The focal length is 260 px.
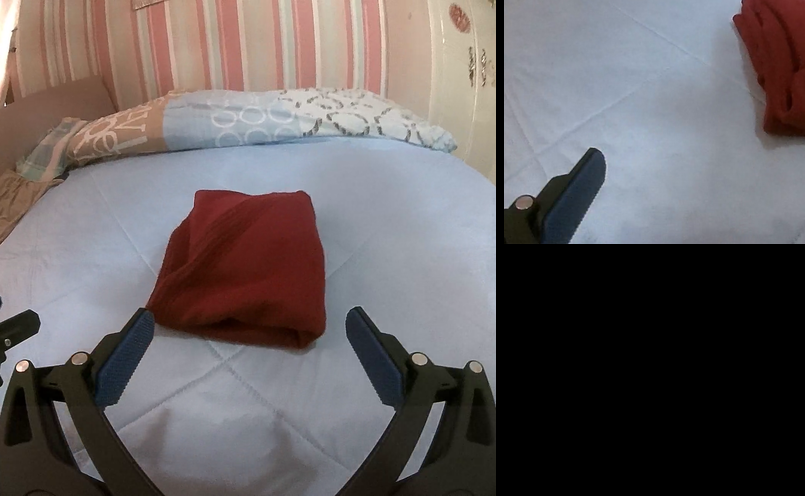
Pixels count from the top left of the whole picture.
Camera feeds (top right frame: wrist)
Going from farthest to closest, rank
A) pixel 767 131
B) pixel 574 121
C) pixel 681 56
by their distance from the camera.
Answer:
pixel 681 56, pixel 574 121, pixel 767 131

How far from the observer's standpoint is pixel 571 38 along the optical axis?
394 millimetres

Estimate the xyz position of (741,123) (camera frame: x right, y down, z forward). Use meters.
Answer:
(0.098, 0.003, 0.280)

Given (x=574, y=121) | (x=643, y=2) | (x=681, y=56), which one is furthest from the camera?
(x=643, y=2)

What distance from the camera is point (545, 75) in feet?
1.154

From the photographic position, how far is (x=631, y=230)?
23.3 centimetres

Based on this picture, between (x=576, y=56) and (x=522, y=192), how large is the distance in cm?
21.0

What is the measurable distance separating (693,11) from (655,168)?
0.283m

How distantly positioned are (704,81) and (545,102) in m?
0.210

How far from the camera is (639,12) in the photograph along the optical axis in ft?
1.376

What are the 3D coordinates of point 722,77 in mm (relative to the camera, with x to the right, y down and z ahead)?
(86, -56, 320)

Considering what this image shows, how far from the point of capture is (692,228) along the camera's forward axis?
0.748 ft

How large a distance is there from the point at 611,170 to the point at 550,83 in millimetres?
161

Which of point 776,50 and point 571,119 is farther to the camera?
point 571,119

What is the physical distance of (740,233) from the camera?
218mm

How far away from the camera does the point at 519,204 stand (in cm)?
7.9

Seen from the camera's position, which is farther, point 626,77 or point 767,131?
point 626,77

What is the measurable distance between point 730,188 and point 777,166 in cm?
5.6

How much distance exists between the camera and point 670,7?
1.378ft

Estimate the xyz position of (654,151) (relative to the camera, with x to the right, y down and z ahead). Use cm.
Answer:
(-0.1, 3.1, 27.5)

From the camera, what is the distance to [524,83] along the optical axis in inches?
13.61

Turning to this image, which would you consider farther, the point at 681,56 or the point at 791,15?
the point at 681,56

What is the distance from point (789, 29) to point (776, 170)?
0.170 m
